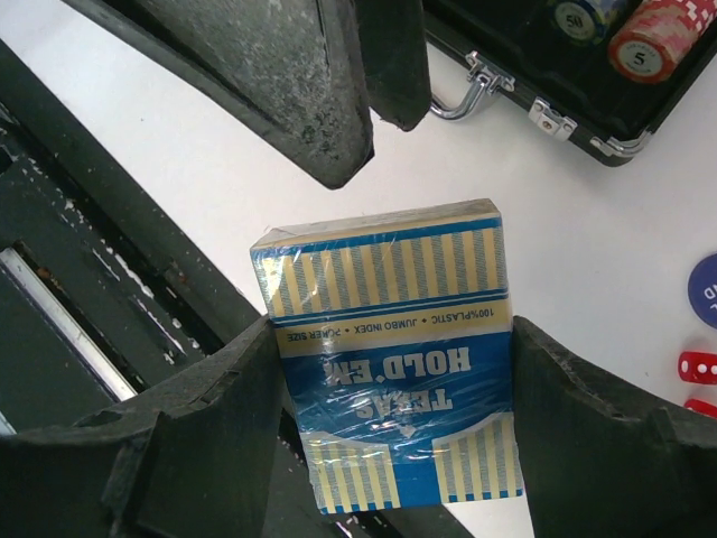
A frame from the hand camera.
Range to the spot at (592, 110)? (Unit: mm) about 259 millimetres
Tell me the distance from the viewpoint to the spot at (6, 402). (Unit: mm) about 326 millimetres
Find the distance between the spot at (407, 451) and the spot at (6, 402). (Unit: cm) about 30.3 centimetres
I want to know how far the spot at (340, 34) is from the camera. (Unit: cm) about 7.9 centimetres
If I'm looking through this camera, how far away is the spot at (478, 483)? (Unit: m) about 0.138 metres
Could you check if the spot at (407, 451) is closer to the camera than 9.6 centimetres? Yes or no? no
